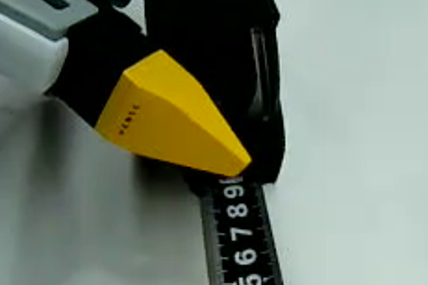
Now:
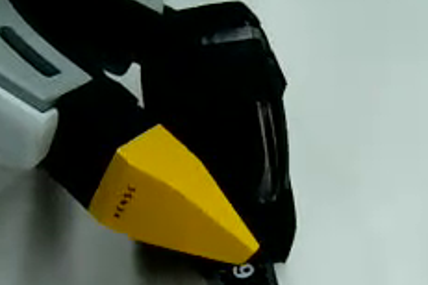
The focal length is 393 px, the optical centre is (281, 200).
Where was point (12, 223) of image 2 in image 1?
[15, 156]
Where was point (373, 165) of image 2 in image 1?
[364, 102]
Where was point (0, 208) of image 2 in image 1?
[4, 144]
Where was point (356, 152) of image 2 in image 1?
[349, 90]
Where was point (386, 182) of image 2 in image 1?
[376, 118]
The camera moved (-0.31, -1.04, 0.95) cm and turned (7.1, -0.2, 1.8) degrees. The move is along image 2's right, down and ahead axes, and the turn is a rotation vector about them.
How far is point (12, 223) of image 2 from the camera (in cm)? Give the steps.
Same point in image 1: (15, 156)
Lens distortion: too large to triangulate
Depth by eye: about 18.1 cm
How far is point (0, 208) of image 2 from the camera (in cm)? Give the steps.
Same point in image 1: (4, 144)
Lens distortion: too large to triangulate
Depth by eye: about 18.8 cm
